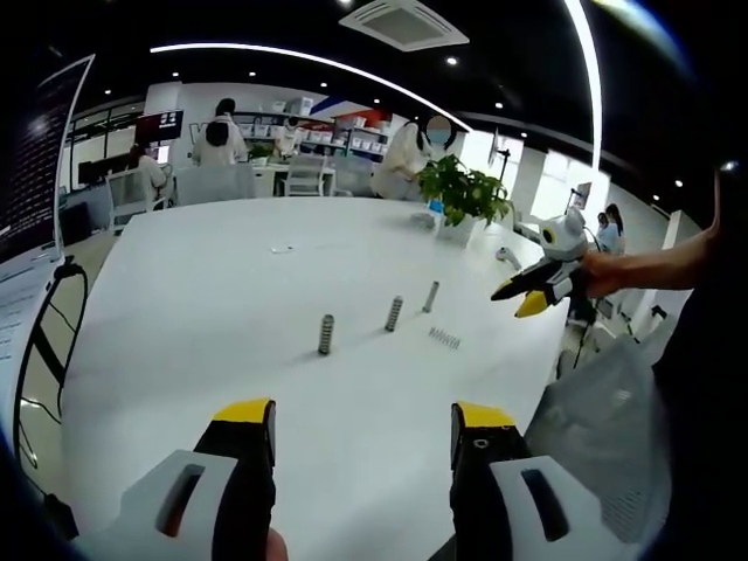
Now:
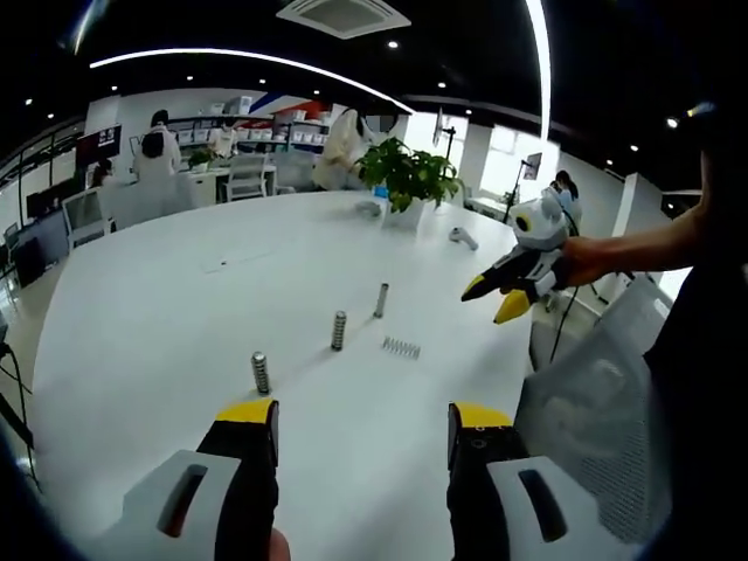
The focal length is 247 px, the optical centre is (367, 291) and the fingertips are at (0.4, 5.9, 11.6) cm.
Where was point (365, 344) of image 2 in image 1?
[413, 330]
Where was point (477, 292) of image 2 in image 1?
[505, 294]
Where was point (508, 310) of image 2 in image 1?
[528, 306]
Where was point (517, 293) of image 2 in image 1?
[536, 293]
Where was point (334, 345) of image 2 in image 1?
[388, 326]
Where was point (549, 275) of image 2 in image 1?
[566, 281]
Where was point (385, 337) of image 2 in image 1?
[431, 327]
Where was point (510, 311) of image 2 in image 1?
[529, 308]
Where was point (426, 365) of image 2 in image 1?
[464, 356]
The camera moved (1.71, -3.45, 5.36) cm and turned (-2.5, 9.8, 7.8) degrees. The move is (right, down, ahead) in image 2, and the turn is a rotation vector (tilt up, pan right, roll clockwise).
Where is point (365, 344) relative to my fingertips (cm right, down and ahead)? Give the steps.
Match in image 1: (413, 330)
Lens distortion: small
Without the rotation = (413, 330) rotated by (2.5, -9.8, -7.8) degrees = (374, 315)
Parallax in y = 315 - 344 = -29 px
Pixels from centre = 315 - 291 = 24 px
Depth = (focal length · move down - pixels from centre · move ahead) / parallax = (247 · (-3.45) - 24 · 5.36) / (-29) = (-852.15 - 128.64) / (-29) = -980.79 / (-29) = 33.8 cm
Right of the camera = (x - centre x) · depth / focal length = (365 - 367) · 33.8 / 247 = -0.3 cm
Down from the camera = (y - centre y) · depth / focal length = (344 - 291) · 33.8 / 247 = 7.3 cm
Offset = (right, down, depth) - fingertips = (-0.3, 7.3, 33.8) - (0.4, 5.9, 11.6) = (-0.7, 1.4, 22.2) cm
Between the fingers? no
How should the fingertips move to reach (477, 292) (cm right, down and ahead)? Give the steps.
Match in image 1: (505, 294)
Lens distortion: too large to triangulate
Depth by eye ≈ 32.7 cm
Right of the camera ≈ 15.6 cm
Down from the camera ≈ 0.2 cm
Offset = (right, down, depth) - fingertips = (15.6, 0.2, 32.7) - (0.4, 5.9, 11.6) = (15.2, -5.7, 21.1) cm
Between the fingers? no
